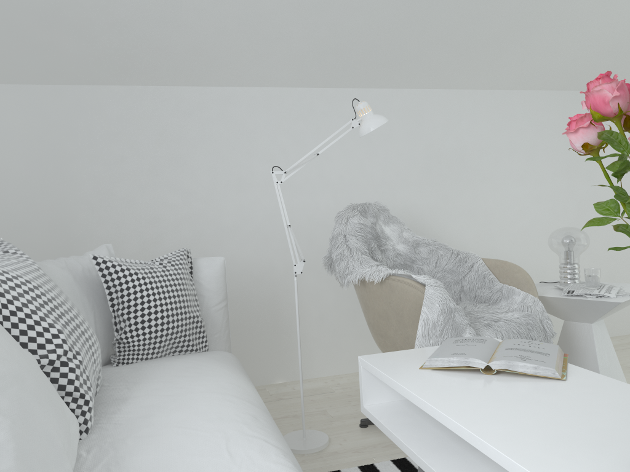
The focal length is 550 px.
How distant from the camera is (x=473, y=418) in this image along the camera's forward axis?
3.45ft

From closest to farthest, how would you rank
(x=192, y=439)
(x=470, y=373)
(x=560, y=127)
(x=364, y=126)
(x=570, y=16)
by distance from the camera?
(x=192, y=439) < (x=470, y=373) < (x=364, y=126) < (x=570, y=16) < (x=560, y=127)

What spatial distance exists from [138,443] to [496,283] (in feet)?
5.53

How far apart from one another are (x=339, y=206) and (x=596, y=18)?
174cm

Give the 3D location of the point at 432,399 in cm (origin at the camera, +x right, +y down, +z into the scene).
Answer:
(25, 35, 116)

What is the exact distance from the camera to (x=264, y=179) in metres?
2.97

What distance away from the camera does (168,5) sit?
2410 millimetres

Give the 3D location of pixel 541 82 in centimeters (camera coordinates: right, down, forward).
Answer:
(140, -95, 337)

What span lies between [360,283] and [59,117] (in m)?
1.71

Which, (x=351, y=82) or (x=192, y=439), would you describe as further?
(x=351, y=82)

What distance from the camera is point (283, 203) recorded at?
7.05ft

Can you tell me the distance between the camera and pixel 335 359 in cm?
310

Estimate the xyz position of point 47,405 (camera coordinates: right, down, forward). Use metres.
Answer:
(-0.48, 0.30, 0.97)

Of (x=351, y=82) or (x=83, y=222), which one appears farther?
(x=351, y=82)

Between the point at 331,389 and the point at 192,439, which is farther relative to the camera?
the point at 331,389

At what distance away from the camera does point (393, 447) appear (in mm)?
2118

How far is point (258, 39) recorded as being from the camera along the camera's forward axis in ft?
8.74

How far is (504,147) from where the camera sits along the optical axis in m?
3.37

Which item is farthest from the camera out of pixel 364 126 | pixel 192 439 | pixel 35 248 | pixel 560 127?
pixel 560 127

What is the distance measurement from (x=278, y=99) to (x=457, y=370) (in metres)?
2.02

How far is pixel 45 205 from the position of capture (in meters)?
2.67

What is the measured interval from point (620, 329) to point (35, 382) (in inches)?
146

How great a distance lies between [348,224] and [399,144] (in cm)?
94
